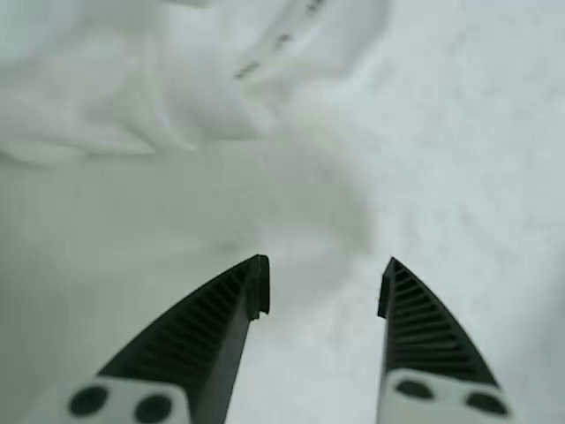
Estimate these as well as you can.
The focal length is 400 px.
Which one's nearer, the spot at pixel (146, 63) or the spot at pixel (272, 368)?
the spot at pixel (146, 63)

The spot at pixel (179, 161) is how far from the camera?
5 inches

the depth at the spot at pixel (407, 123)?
5 inches

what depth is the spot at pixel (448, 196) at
5 inches

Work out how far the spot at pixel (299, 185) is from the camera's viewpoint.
5 inches

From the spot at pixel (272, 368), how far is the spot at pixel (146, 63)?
4 inches

